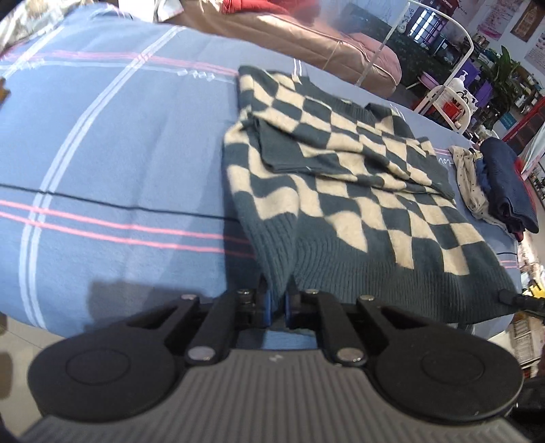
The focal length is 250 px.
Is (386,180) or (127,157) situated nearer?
(127,157)

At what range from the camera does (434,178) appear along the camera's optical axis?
1.389ft

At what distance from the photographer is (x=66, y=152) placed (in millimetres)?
199

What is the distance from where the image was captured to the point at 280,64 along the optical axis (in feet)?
1.606

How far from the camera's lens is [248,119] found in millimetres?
324

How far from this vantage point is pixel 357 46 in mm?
1033

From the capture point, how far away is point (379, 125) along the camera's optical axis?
0.497 metres

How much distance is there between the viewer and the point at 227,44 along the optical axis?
0.463 metres

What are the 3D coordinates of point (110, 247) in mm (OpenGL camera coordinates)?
(-142, -25, -185)

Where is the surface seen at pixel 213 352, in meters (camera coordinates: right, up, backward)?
(-0.016, -0.035, -0.058)

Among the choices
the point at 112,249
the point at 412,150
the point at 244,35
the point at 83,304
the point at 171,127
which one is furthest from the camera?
the point at 244,35

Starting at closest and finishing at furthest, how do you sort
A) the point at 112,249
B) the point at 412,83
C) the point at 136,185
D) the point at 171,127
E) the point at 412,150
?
the point at 112,249 → the point at 136,185 → the point at 171,127 → the point at 412,150 → the point at 412,83

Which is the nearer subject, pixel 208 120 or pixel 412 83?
pixel 208 120

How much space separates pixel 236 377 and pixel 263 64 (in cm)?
54.8

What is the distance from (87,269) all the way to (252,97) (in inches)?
12.40

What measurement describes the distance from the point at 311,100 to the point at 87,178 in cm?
38.7

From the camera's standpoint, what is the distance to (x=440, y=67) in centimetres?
268.6

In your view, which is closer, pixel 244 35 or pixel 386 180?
pixel 386 180

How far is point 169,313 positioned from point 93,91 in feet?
1.179

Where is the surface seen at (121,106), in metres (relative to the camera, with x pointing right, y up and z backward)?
(-0.203, 0.148, -0.265)

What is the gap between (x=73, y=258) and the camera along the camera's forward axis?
0.163 meters

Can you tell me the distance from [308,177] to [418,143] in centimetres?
33.6

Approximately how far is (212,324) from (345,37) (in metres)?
1.560
